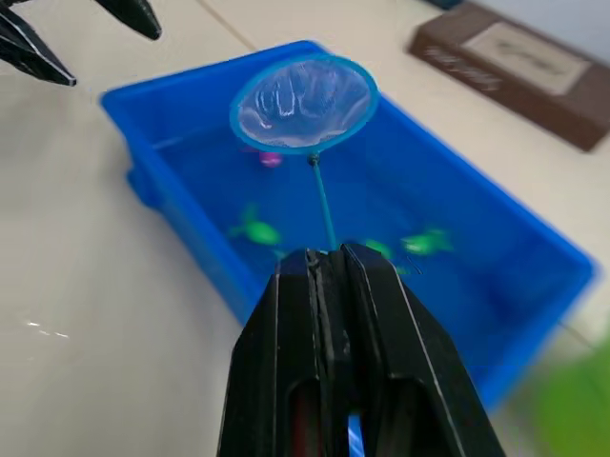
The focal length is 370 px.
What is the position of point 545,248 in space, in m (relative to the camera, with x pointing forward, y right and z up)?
(0.250, 0.163, -0.016)

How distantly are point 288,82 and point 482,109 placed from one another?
38.6 centimetres

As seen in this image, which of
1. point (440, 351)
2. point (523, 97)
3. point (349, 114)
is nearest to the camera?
point (440, 351)

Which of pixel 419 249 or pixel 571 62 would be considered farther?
pixel 571 62

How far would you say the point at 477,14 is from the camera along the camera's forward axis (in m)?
0.578

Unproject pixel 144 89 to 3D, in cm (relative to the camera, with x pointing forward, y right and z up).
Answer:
(26.9, -11.7, 10.0)

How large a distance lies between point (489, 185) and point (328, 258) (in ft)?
0.743

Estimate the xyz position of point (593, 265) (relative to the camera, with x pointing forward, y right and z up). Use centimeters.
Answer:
(23.7, 18.6, -2.5)

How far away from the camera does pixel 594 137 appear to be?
45.3 centimetres

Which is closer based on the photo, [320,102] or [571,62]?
[320,102]

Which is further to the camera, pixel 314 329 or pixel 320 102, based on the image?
pixel 320 102

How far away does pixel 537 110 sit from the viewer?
18.77 inches

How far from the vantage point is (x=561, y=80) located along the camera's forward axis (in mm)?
494

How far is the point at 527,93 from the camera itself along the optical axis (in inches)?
18.68

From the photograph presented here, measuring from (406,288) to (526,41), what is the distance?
64.6cm

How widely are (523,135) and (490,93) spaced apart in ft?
0.249

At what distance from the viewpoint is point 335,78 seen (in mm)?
198

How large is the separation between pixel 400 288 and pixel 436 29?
566mm

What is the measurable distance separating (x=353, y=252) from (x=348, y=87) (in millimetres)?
139

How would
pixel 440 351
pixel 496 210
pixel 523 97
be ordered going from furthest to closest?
pixel 523 97 → pixel 496 210 → pixel 440 351

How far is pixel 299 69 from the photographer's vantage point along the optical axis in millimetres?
209

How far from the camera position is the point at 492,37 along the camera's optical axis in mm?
538

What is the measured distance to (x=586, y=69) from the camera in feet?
1.721
